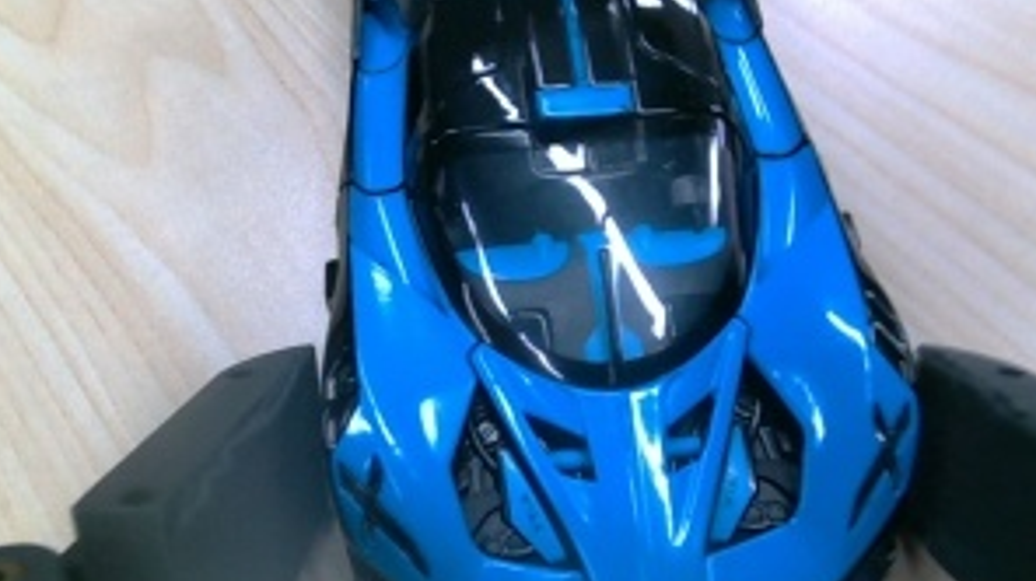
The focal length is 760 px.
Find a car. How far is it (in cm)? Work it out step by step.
Location: (614, 379)
Endpoints: (334, 322), (897, 322)
Size in the image = 897 - 334 = 563 px
True size: about 5.8 cm
Depth = focal length * true size / size in the image = 760 * 5.8 / 563 = 7.8 cm
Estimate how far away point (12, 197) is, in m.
0.13
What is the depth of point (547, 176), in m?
0.08
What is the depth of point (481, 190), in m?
0.09
